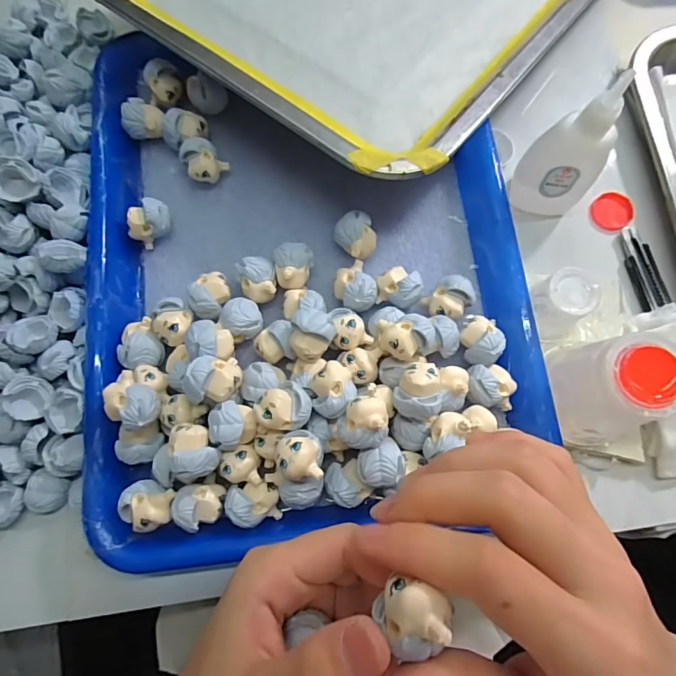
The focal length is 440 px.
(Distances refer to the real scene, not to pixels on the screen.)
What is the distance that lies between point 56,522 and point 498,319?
279mm

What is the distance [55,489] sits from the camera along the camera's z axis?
24.1 centimetres

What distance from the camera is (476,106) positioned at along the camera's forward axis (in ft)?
0.800

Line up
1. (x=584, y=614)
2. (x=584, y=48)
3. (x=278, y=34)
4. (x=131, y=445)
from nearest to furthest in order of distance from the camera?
(x=584, y=614)
(x=131, y=445)
(x=278, y=34)
(x=584, y=48)

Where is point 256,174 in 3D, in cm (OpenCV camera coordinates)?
(-5.4, -10.8, 28.8)

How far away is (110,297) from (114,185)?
0.077 metres

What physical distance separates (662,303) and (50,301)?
0.367 meters

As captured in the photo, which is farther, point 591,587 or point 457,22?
point 457,22

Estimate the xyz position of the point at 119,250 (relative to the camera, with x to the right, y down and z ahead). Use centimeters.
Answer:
(-13.4, -5.4, 26.8)

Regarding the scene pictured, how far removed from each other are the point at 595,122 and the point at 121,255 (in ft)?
0.898

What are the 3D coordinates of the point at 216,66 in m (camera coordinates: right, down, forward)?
(-0.068, -0.152, 0.244)

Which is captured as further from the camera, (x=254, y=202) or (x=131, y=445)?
(x=254, y=202)

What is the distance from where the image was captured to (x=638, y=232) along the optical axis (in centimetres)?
28.2

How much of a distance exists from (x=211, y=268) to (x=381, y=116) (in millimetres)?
137

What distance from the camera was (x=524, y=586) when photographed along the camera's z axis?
119 millimetres

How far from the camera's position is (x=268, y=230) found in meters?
0.281

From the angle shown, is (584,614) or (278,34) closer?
(584,614)

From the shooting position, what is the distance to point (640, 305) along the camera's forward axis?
272mm

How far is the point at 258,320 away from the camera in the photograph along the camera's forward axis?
0.818 ft

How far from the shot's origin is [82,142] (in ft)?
0.922

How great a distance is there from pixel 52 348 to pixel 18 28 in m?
0.233

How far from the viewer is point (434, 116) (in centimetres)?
26.1

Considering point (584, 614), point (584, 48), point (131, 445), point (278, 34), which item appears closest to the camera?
point (584, 614)
